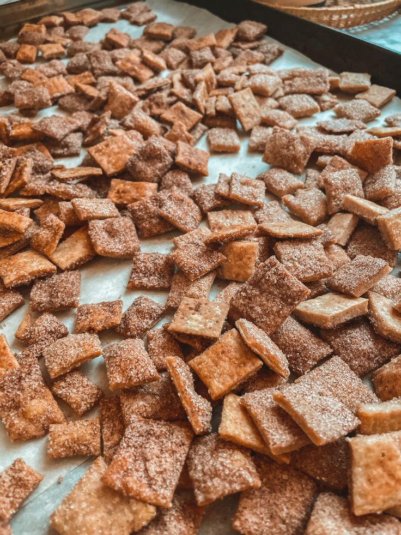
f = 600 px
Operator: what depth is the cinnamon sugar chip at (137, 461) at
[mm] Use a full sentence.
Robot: Along the camera's viewing axis, the cinnamon sugar chip at (137, 461) is 172 millimetres out.
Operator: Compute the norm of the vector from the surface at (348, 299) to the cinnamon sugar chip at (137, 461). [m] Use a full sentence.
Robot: From the surface at (348, 299) to the cinnamon sugar chip at (137, 461) it is 0.090 metres.
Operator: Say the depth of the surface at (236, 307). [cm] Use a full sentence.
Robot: The surface at (236, 307) is at a depth of 20.6 centimetres.
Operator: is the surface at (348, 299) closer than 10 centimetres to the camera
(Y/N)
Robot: N.
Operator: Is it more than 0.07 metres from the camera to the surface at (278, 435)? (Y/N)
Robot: Y.
